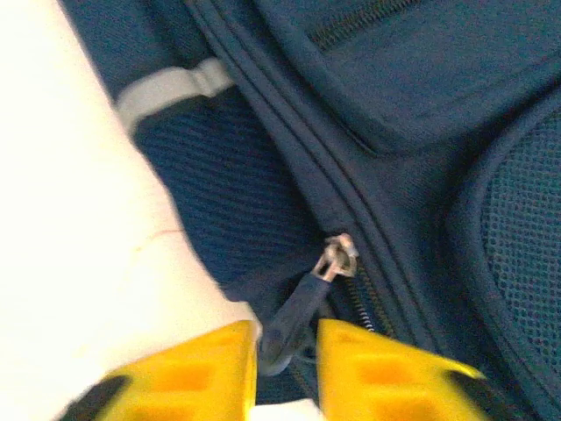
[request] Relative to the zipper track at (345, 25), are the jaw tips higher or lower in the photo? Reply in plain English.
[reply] In the photo, the jaw tips appear lower than the zipper track at (345, 25).
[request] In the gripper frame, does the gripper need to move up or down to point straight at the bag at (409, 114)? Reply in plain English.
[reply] In the gripper's frame, the vertical direction toward the bag at (409, 114) is up.
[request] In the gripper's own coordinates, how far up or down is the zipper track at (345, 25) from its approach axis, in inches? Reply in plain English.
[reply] The up/down offset of the zipper track at (345, 25) from the tool axis, in gripper coordinates, is 3.1 in up.
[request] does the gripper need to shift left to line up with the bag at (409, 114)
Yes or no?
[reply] no
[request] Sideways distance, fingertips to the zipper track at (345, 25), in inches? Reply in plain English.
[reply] The left/right gap between the gripper fingers and the zipper track at (345, 25) measures 0.7 in right.
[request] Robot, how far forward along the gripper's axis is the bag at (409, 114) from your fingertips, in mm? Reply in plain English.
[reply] For the fingertips to be even with the bag at (409, 114), the arm must advance 42 mm.
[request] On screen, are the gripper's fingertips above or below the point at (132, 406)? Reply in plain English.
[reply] In the image, the gripper's fingertips are above the point at (132, 406).
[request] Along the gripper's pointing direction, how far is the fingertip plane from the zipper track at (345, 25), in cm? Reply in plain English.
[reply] In the gripper's forward direction, the gap from the tips to the zipper track at (345, 25) measures 5.6 cm.
